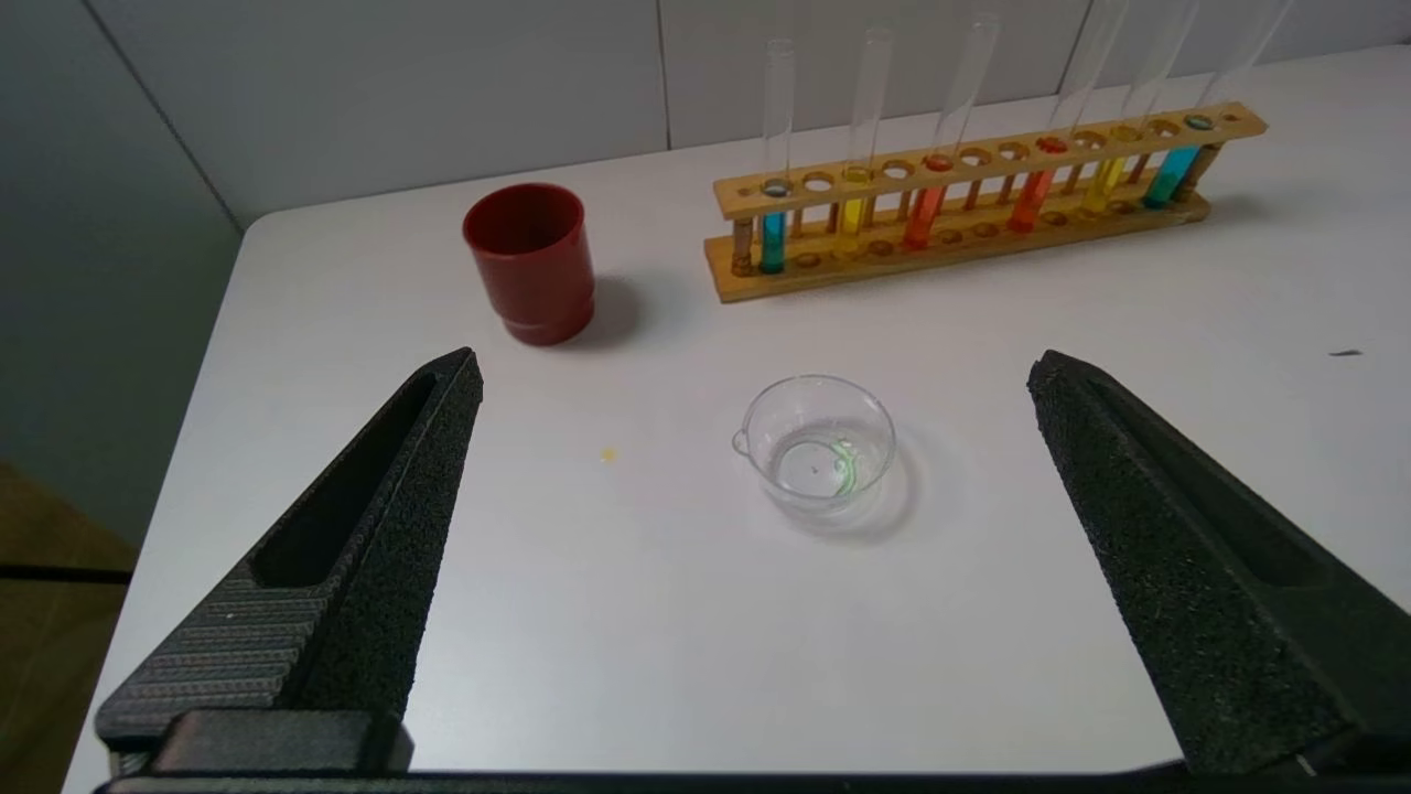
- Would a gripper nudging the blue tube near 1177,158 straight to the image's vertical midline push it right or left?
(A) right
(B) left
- B
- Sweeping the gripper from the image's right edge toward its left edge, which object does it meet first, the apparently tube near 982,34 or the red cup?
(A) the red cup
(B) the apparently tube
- B
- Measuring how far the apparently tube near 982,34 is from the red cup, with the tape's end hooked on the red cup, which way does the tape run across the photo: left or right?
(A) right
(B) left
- A
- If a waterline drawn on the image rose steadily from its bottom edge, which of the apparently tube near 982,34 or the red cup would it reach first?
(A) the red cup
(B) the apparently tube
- A
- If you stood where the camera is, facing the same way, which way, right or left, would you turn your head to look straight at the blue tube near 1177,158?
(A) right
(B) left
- A
